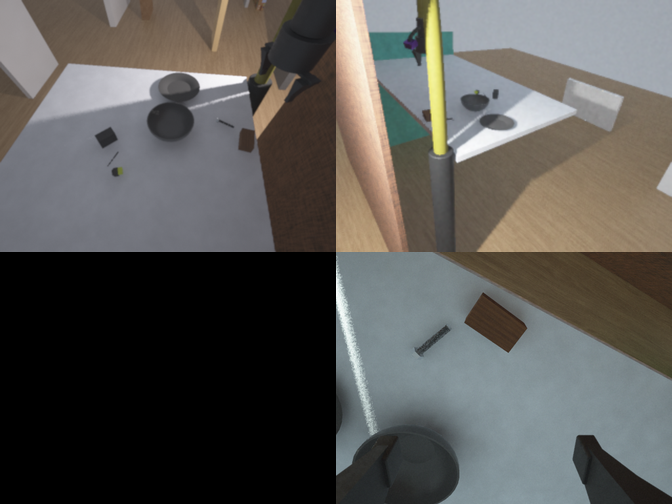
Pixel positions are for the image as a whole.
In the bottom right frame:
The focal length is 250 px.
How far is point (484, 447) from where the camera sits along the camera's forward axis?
0.422m

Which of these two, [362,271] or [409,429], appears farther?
[409,429]

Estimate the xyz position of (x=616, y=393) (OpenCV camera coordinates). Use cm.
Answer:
(17.6, 2.5, 39.2)

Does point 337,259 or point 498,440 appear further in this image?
point 498,440

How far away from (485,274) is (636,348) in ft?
2.674

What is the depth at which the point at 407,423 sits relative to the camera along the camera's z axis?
393mm

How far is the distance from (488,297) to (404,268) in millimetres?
105

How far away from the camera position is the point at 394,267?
29.9cm

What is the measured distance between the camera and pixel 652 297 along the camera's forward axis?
1.137m

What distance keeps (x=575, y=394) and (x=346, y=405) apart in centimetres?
34.6

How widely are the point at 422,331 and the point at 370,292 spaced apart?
0.075 meters

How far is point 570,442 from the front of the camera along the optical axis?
428mm

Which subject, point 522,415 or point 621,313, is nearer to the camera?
point 522,415

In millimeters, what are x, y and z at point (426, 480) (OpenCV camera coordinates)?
(-130, 172, 422)

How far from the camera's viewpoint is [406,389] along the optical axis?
14.48 inches

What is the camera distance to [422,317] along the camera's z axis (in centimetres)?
32.6

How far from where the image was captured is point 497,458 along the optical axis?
1.423ft
